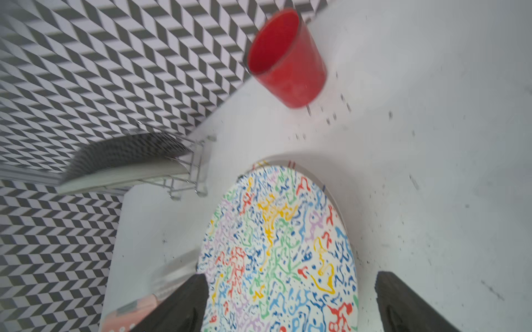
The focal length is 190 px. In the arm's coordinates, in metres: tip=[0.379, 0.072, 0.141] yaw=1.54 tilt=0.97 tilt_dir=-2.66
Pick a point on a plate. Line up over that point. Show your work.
Plate: pixel (282, 244)
Where the gripper would land: (332, 263)
Error right in the image: about -0.061 m
Error up in the image: about 0.014 m
Image right, in the arm's axes = (cos(yaw), sin(yaw)) = (cos(1.54), sin(1.54)) = (0.031, 1.000)
Image up, in the arm's axes = (-sin(yaw), cos(yaw)) = (-1.000, 0.031)
Move = error right * image right + error up * image up = -0.061 * (0.031, 1.000) + 0.014 * (-1.000, 0.031) = (-0.016, -0.061) m
Goal = tip + move = (0.379, 0.072) + (-0.016, -0.061) = (0.363, 0.011) m
Length of the move = sqrt((-0.016)^2 + (-0.061)^2) = 0.063 m
Already lined up (within 0.02 m)? 0.063 >= 0.02, so no
